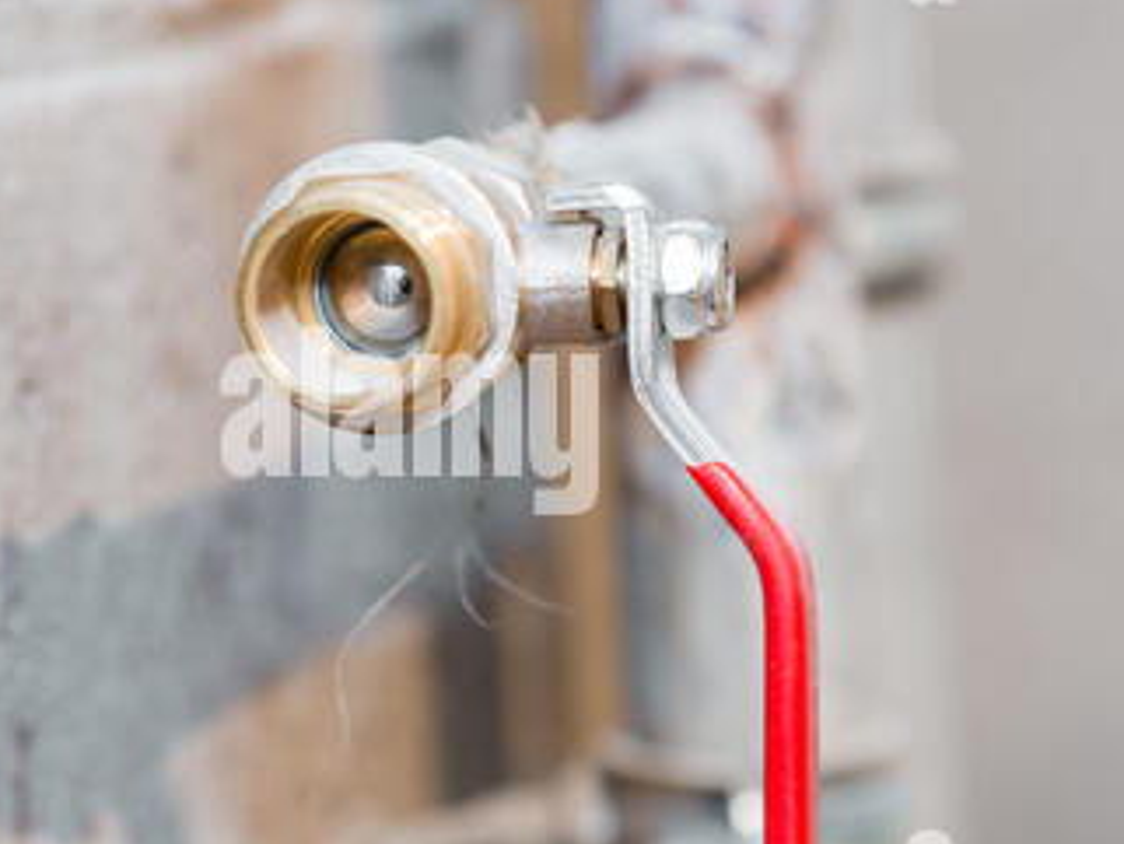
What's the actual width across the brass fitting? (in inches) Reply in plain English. Approximately 1.2 inches.
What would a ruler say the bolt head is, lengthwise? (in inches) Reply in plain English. Roughly 0.5 inches.
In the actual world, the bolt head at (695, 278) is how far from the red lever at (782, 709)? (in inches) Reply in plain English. The distance is about 2.0 inches.
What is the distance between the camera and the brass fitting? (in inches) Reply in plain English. Estimated at 10.8 inches.
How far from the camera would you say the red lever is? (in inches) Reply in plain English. Around 10.6 inches.
